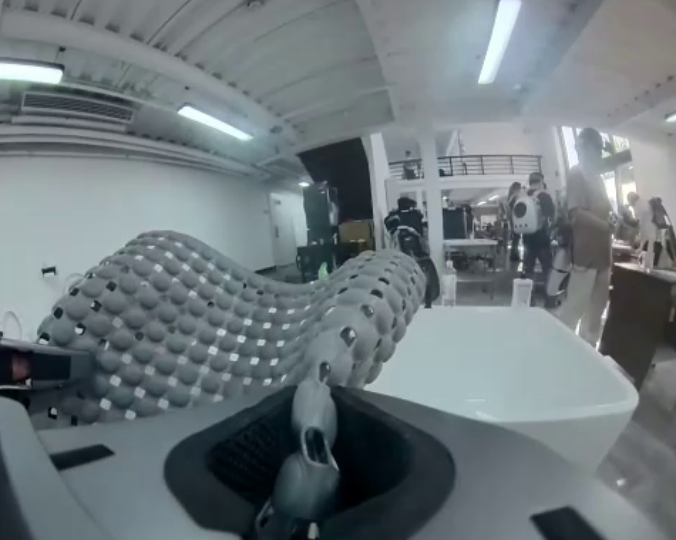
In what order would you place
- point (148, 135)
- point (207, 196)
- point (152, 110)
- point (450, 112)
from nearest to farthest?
point (152, 110), point (148, 135), point (450, 112), point (207, 196)

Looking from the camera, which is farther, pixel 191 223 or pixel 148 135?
pixel 191 223

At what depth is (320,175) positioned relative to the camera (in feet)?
13.147

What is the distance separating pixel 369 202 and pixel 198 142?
311.2 cm

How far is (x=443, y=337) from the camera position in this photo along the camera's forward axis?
29.11 inches

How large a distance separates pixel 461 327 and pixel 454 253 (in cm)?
264.6

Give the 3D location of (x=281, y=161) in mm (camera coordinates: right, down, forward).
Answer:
(-1101, -2178, 3932)

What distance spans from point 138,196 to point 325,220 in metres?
2.868

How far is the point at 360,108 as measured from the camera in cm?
274.4

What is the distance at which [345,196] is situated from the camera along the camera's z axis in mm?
4038

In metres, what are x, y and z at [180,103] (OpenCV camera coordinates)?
(-1.761, -1.960, 1.738)

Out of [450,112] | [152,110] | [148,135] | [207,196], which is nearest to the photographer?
[152,110]

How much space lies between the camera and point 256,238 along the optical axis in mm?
4401

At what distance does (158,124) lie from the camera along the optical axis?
1933mm

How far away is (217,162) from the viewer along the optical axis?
296.1 centimetres

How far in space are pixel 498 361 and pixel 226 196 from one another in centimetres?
434.4

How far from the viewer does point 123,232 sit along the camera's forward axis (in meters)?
1.974

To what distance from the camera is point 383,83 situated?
2.121m

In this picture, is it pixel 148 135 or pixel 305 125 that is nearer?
pixel 148 135

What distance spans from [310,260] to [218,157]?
225.7 cm

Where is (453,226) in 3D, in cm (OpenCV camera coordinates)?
(174.3, -66.1, 304.7)

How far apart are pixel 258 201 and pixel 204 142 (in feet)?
5.892
